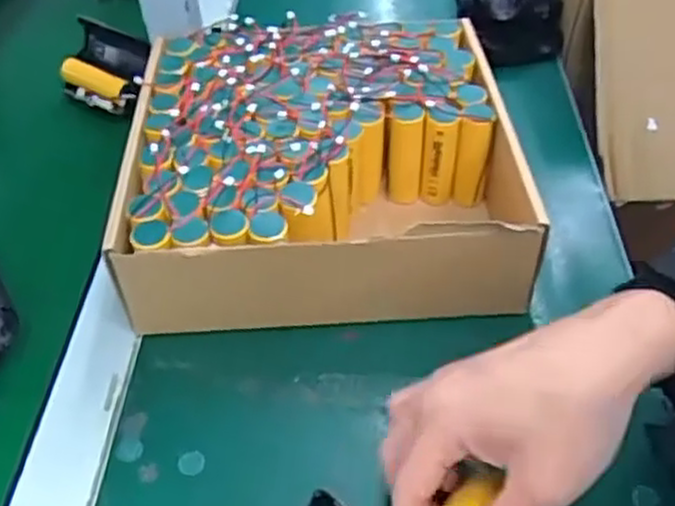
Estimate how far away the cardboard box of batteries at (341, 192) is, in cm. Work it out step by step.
Opposite edges: (108, 219), (549, 219)
True span ≈ 29.5 cm
Span in the image = 549 − 108 = 441 px
Focal length ≈ 750 px
Depth = focal length × true span / span in the image = 750 × 29.5 / 441 = 50.2 cm
